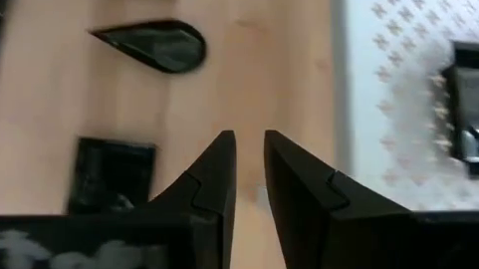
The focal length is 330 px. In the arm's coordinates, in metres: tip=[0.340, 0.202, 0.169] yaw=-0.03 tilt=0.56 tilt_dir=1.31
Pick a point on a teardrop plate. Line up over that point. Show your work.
Teardrop plate: pixel (153, 45)
Spot straight below the gripper: (209, 151)
Offset right in the picture ≈ -0.051 m
Offset up in the picture ≈ 0.088 m
Picture right, in the arm's axes = (cos(yaw), sin(yaw)) = (cos(-0.03), sin(-0.03)) = (1.000, -0.030)
Picture up, in the arm's axes = (-sin(yaw), cos(yaw)) = (0.030, 1.000)
Move = offset right * picture right + offset up * picture up = -0.051 * (1.000, -0.030) + 0.088 * (0.030, 1.000) = (-0.048, 0.090) m
Goal = tip + move = (0.340, 0.202) + (-0.048, 0.090) = (0.292, 0.292) m
Length of the move = sqrt((-0.048)^2 + 0.090^2) = 0.102 m
Lined up before moving (within 0.02 m)? 0.102 >= 0.02, so no
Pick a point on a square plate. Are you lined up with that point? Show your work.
Square plate: pixel (113, 175)
Spot straight below the gripper: (209, 151)
Offset right in the picture ≈ -0.076 m
Offset up in the picture ≈ -0.019 m
Picture right, in the arm's axes = (cos(yaw), sin(yaw)) = (cos(-0.03), sin(-0.03)) = (1.000, -0.030)
Picture up, in the arm's axes = (-sin(yaw), cos(yaw)) = (0.030, 1.000)
Move = offset right * picture right + offset up * picture up = -0.076 * (1.000, -0.030) + (-0.019) * (0.030, 1.000) = (-0.077, -0.017) m
Goal = tip + move = (0.340, 0.202) + (-0.077, -0.017) = (0.263, 0.185) m
Length of the move = sqrt((-0.077)^2 + (-0.017)^2) = 0.079 m
Lined up (within 0.02 m)? 0.079 >= 0.02, so no
